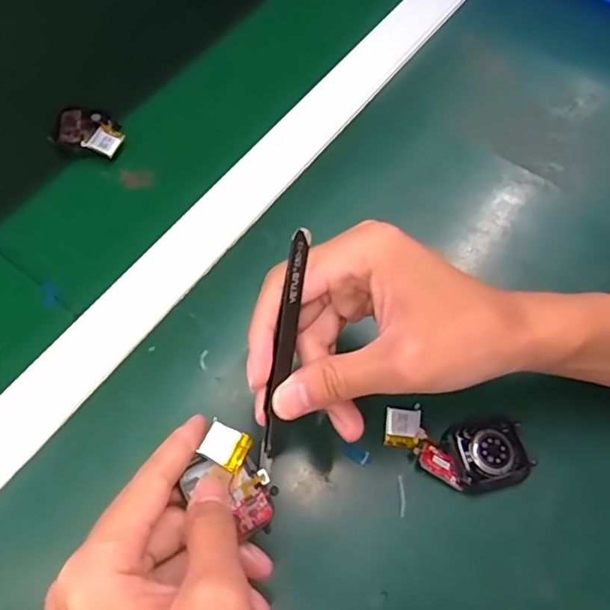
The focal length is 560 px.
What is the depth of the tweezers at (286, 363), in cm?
25.7
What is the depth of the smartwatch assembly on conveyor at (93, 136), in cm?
41.2
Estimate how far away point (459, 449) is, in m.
0.311
